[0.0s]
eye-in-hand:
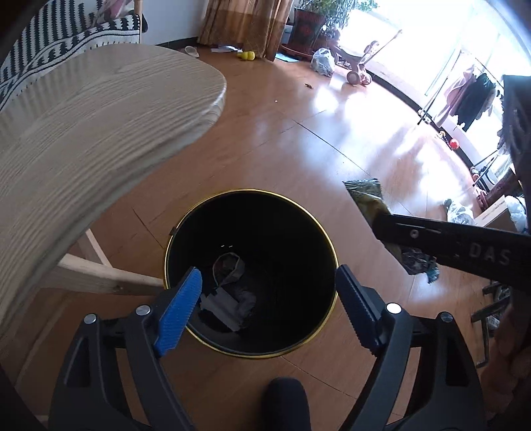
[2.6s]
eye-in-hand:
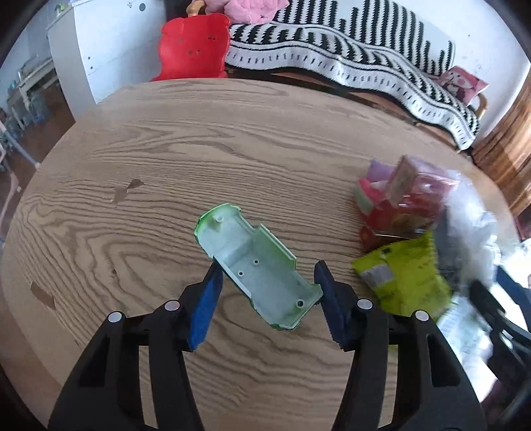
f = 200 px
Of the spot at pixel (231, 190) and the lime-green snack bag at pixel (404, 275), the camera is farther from the spot at pixel (231, 190).
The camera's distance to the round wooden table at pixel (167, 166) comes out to 8.1 inches.
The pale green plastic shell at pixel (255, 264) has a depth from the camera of 4.4 inches.
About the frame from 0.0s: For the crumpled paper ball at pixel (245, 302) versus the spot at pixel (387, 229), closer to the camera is the spot at pixel (387, 229).
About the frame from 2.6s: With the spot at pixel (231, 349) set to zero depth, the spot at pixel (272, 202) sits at 2.6 inches.
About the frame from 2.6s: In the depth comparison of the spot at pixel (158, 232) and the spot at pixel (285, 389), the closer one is the spot at pixel (285, 389).
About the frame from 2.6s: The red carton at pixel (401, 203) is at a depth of 5.1 inches.
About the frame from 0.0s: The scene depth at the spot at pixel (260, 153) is 29.3 inches.
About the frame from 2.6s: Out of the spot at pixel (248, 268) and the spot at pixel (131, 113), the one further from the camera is the spot at pixel (131, 113).
